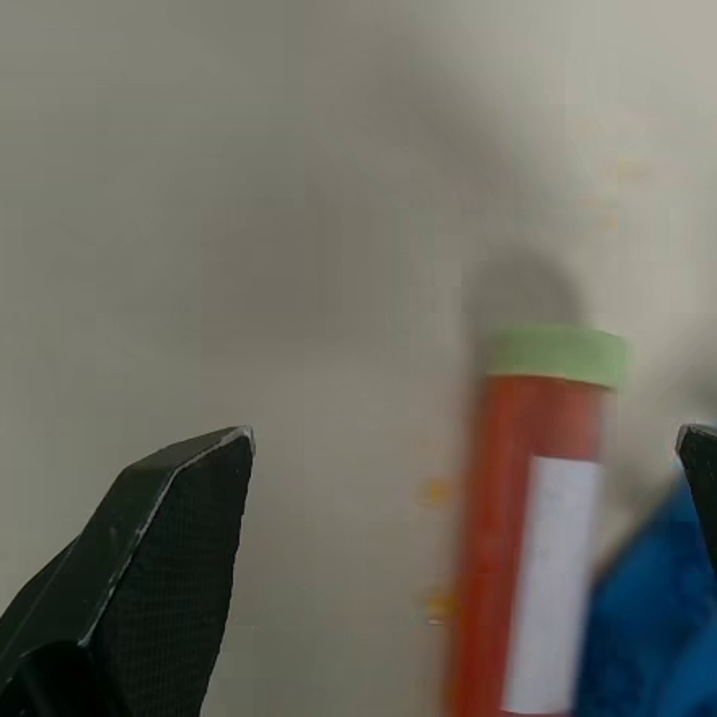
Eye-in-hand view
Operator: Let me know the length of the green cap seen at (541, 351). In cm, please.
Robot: 3.5 cm
